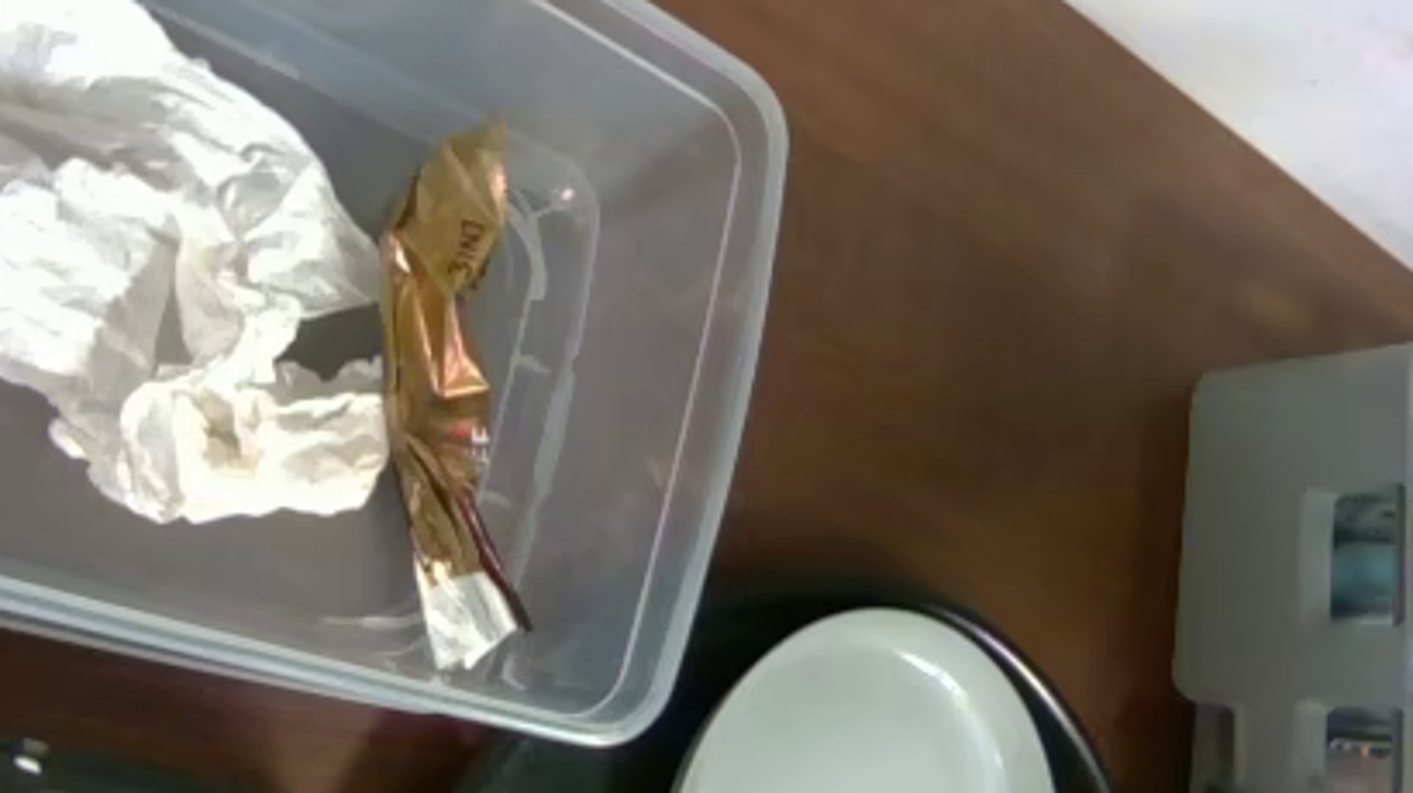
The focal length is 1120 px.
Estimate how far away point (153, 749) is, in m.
0.307
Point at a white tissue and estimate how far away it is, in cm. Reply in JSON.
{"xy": [49, 191], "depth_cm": 26.2}
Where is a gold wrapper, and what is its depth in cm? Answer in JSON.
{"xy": [442, 239], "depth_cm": 32.8}
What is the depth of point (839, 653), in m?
0.424
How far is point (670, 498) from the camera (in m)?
0.289
